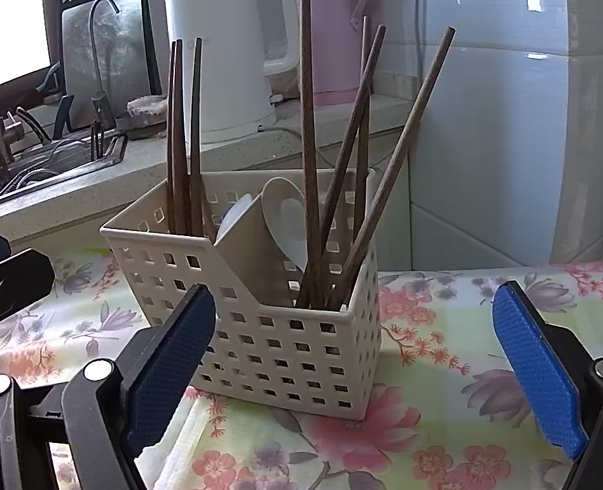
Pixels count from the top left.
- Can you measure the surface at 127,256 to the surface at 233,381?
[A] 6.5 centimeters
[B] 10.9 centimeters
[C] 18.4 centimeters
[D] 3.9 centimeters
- B
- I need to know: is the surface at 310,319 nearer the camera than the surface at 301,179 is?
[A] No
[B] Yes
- B
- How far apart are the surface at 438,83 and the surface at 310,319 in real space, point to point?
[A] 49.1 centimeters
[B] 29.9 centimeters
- A
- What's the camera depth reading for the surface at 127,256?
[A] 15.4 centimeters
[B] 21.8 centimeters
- B
